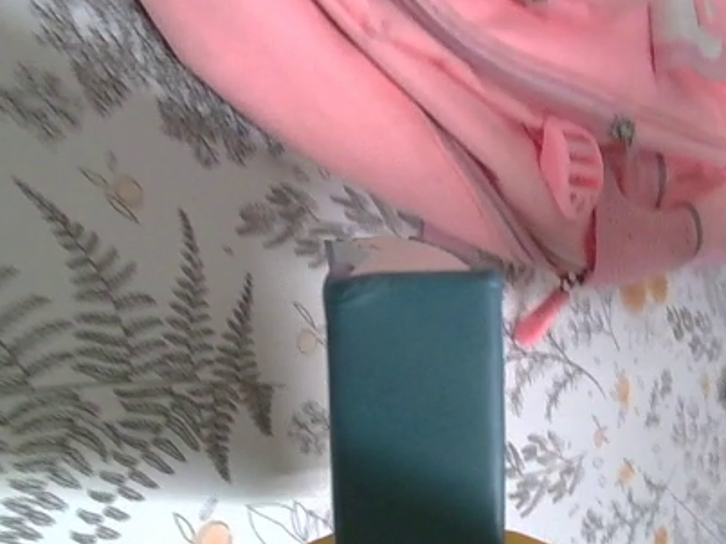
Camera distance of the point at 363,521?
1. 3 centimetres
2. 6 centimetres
2
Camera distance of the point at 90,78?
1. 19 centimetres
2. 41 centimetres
1
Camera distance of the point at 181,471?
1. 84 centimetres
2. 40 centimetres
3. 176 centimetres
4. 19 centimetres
4
